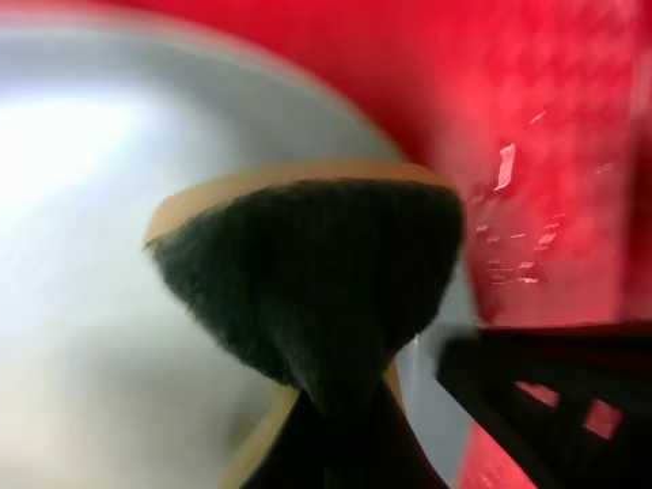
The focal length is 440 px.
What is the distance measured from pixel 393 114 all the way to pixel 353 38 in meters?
0.023

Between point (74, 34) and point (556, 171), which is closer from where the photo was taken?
point (74, 34)

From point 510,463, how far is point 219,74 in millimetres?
192

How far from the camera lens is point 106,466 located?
10.4cm

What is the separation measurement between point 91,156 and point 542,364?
0.115 meters

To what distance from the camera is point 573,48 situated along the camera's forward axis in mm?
161

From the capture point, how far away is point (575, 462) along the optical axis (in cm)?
11.0

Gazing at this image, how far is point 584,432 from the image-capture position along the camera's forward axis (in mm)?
111

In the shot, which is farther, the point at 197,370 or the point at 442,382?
the point at 442,382

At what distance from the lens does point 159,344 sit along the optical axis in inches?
4.08

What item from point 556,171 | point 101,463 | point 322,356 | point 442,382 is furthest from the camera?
point 556,171

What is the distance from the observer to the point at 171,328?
0.341 ft

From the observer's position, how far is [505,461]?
186mm

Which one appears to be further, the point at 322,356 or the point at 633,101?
the point at 633,101

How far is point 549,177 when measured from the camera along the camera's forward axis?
6.55 inches

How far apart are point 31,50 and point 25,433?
79mm

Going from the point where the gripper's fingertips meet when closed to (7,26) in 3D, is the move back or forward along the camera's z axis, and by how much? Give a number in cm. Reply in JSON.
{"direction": "back", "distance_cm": 1.8}

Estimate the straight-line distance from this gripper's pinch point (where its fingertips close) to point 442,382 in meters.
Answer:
0.051

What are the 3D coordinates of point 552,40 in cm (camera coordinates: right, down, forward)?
(8.2, -7.4, 15.4)

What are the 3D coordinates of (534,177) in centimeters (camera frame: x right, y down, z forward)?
(7.9, -2.5, 16.2)

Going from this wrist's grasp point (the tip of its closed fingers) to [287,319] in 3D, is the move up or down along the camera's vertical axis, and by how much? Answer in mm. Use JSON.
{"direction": "up", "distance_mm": 20}

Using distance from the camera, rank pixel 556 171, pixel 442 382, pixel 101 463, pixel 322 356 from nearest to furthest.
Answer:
pixel 322 356 < pixel 101 463 < pixel 442 382 < pixel 556 171

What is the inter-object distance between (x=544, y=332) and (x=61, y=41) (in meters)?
0.131

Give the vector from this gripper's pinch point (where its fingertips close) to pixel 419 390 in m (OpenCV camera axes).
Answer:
(0.026, 0.012, 0.043)

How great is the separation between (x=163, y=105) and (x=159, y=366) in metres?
0.059

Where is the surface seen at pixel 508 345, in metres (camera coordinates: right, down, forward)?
(0.050, 0.028, 0.118)

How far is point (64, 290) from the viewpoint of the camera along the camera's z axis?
9.5 centimetres
